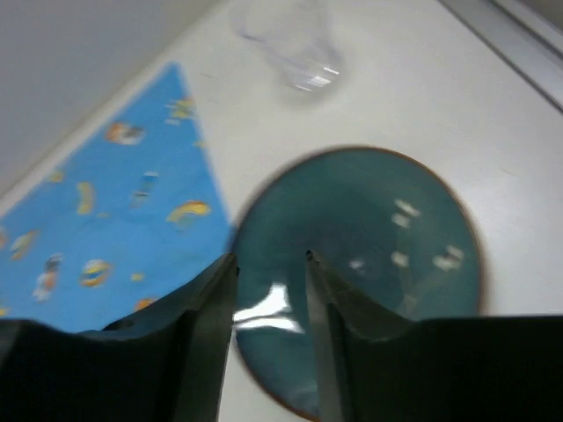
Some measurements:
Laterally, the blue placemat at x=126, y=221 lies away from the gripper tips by 7.7 in to the left.
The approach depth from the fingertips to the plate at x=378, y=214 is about 3.7 in.
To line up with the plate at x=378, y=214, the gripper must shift right.
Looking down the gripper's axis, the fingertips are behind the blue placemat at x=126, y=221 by 7.8 in.
